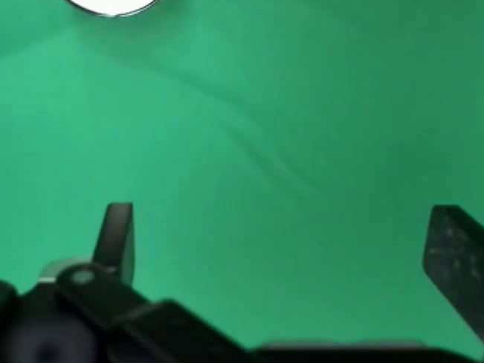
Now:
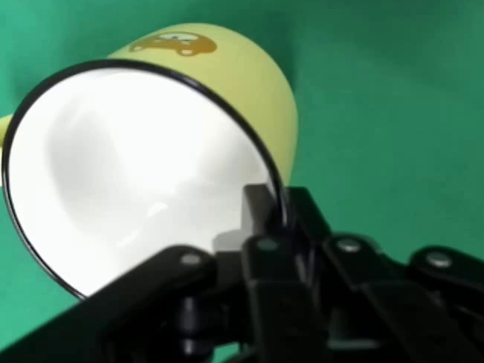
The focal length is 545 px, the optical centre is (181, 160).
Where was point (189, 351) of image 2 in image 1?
on the gripper
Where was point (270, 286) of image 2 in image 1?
on the gripper
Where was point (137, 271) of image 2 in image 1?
on the gripper
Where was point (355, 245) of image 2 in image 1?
on the gripper
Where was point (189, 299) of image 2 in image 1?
on the gripper
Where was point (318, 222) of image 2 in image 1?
on the gripper
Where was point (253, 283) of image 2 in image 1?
on the gripper
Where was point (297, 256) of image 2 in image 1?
on the gripper
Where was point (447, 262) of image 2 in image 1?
on the gripper
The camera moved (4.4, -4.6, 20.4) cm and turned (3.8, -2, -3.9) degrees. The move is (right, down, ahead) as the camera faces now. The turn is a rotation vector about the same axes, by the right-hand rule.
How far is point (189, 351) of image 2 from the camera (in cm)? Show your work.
Match in image 1: it moves with the camera, so can't triangulate
Estimated depth ≈ 12.2 cm
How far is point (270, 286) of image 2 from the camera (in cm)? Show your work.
Match in image 1: it moves with the camera, so can't triangulate
Estimated depth ≈ 10.3 cm
